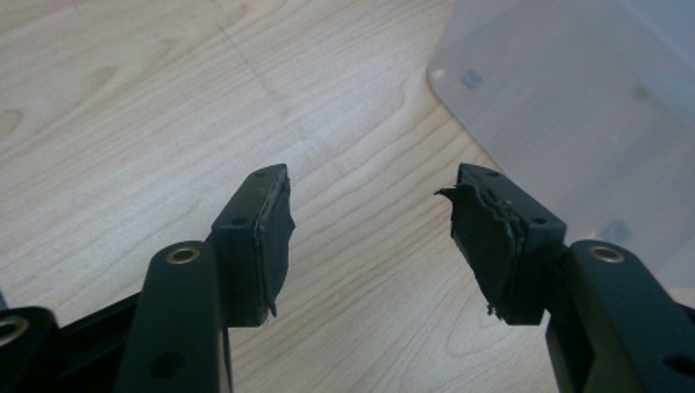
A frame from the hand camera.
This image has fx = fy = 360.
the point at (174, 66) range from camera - 199 mm
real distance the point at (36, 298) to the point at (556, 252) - 201 mm
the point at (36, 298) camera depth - 156 mm
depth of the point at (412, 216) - 186 mm
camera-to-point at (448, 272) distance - 179 mm
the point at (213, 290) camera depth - 65 mm
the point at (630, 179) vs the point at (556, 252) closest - the point at (556, 252)
